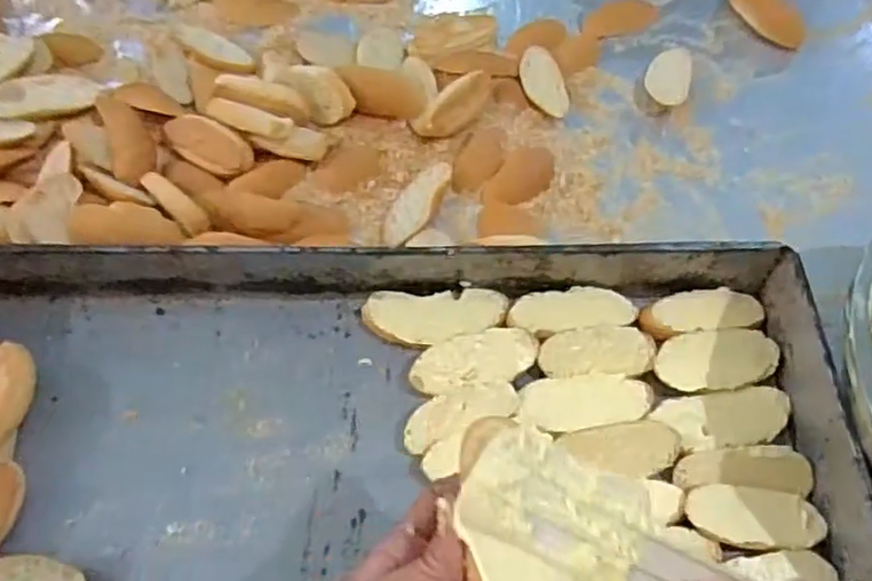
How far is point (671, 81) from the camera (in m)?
0.663
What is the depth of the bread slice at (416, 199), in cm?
58.5
